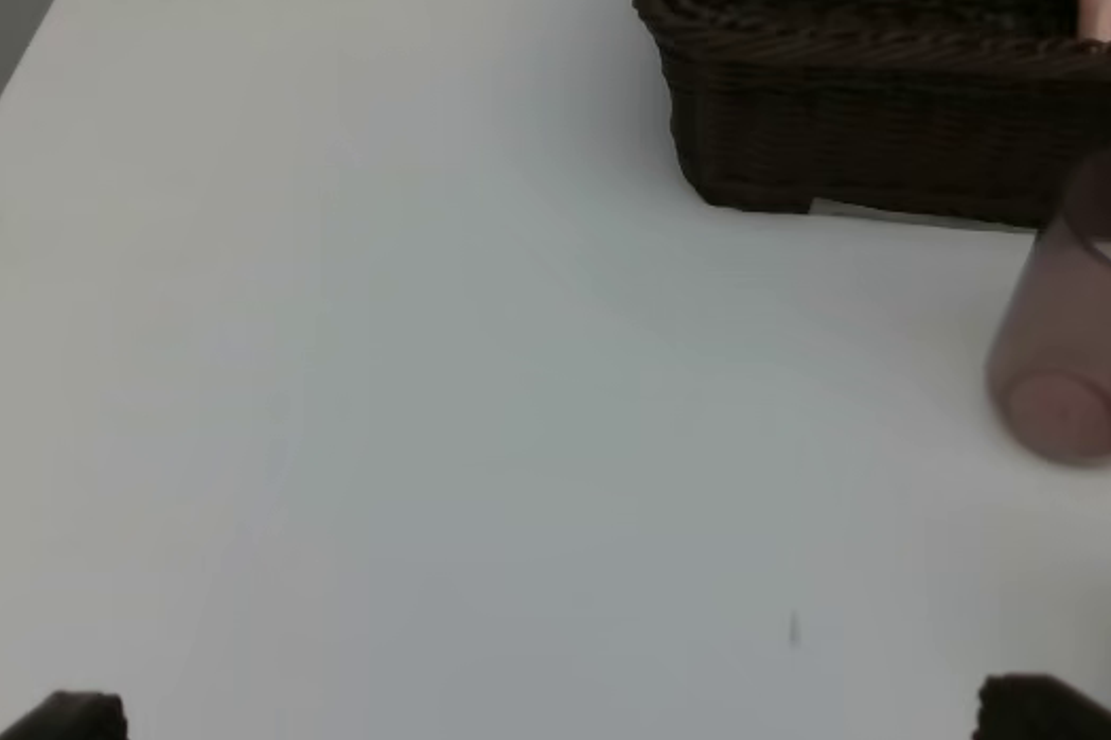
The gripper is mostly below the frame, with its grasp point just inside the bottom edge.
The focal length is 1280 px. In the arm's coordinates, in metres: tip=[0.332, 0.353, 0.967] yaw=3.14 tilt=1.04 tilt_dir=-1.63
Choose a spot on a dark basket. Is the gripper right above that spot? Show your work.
Dark basket: at (874, 51)
Going straight down, the gripper lands: below the image
Offset right in the image ~ 0.139 m
Offset up in the image ~ 0.314 m
Image right, in the arm's axes = (cos(yaw), sin(yaw)) = (cos(3.14), sin(3.14)) = (-1.000, 0.002)
Image up, in the arm's axes = (-sin(yaw), cos(yaw)) = (-0.002, -1.000)
Move = offset right * image right + offset up * image up = 0.139 * (-1.000, 0.002) + 0.314 * (-0.002, -1.000) = (-0.140, -0.314) m
Goal = tip + move = (0.332, 0.353) + (-0.140, -0.314) = (0.192, 0.039) m
Distance to move = sqrt((-0.140)**2 + (-0.314)**2) = 0.344 m
Lined up (within 0.02 m)? 0.344 >= 0.02, so no
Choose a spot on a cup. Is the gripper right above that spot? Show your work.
Cup: at (1086, 355)
Going straight down, the gripper lands: below the image
Offset right in the image ~ 0.202 m
Offset up in the image ~ 0.210 m
Image right, in the arm's axes = (cos(yaw), sin(yaw)) = (cos(3.14), sin(3.14)) = (-1.000, 0.002)
Image up, in the arm's axes = (-sin(yaw), cos(yaw)) = (-0.002, -1.000)
Move = offset right * image right + offset up * image up = 0.202 * (-1.000, 0.002) + 0.210 * (-0.002, -1.000) = (-0.202, -0.210) m
Goal = tip + move = (0.332, 0.353) + (-0.202, -0.210) = (0.130, 0.143) m
Distance to move = sqrt((-0.202)**2 + (-0.210)**2) = 0.291 m
Lined up (within 0.02 m)? 0.291 >= 0.02, so no
